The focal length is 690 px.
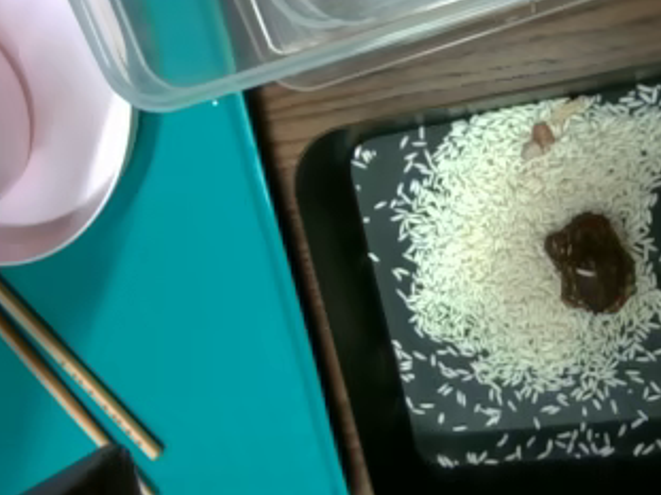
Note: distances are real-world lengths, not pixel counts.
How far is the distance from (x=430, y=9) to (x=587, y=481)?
224 mm

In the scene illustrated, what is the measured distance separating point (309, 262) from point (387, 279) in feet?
0.125

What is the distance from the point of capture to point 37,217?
372mm

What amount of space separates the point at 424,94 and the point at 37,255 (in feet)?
0.684

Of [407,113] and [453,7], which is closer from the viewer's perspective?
[453,7]

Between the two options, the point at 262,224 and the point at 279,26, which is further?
the point at 262,224

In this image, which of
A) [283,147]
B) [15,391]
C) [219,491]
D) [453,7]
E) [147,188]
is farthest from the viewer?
[15,391]

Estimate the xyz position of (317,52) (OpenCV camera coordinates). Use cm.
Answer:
(-0.3, -5.7, 20.2)

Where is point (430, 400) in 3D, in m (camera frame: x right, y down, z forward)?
(0.049, 0.074, 0.330)

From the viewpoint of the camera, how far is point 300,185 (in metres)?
0.294

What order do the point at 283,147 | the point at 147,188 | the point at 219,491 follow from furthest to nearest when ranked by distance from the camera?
1. the point at 219,491
2. the point at 147,188
3. the point at 283,147

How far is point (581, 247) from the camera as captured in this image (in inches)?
10.54

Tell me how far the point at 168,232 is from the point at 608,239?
0.689 feet

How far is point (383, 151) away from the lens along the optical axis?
0.303 metres

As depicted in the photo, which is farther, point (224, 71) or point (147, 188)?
point (147, 188)

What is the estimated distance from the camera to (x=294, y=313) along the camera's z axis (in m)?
0.330

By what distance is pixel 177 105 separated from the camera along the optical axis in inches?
8.72

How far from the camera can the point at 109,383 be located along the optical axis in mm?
395

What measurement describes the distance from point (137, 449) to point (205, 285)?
11.3 cm

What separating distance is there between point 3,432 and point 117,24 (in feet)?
0.995

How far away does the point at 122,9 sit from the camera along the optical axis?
22.4cm

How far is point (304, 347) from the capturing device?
13.11 inches

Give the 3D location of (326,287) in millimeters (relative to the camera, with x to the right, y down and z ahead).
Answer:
(-1, 18, 314)
